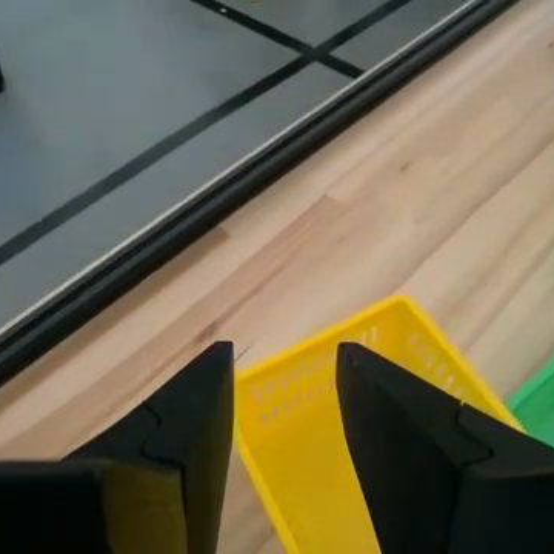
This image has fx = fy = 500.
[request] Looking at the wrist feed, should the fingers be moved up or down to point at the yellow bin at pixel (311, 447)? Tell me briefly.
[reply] Down from the camera's view.
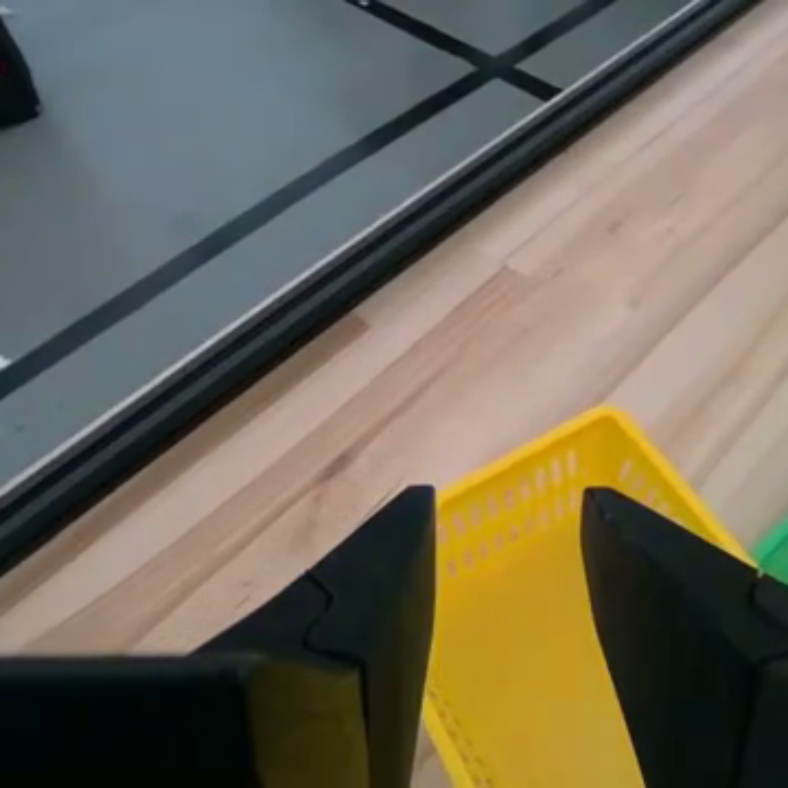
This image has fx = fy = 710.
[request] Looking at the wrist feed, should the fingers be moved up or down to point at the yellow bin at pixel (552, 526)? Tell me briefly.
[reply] Down from the camera's view.
